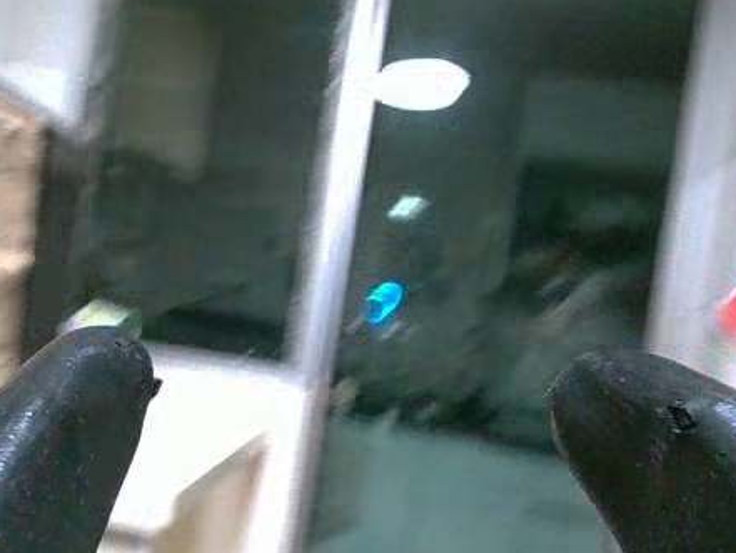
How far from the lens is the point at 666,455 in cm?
7.6

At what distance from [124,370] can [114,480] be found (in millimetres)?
15

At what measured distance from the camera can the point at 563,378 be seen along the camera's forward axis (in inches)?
3.85

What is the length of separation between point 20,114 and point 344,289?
73.9cm

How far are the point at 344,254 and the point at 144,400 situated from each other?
3.335 ft

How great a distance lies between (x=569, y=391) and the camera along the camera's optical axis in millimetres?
95

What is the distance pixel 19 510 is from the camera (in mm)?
57

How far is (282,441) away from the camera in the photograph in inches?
43.14

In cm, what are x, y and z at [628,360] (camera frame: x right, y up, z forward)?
(3.4, -1.1, 9.0)

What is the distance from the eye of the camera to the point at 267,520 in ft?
3.582

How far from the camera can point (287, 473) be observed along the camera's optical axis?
1093 mm

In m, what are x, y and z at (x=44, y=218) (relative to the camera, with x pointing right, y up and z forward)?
(-0.235, 0.043, 0.465)

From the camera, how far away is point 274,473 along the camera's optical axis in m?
1.096

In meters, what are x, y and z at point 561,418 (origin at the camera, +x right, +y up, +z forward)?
(0.027, -0.020, 0.096)

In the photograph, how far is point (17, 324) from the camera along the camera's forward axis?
1.461ft
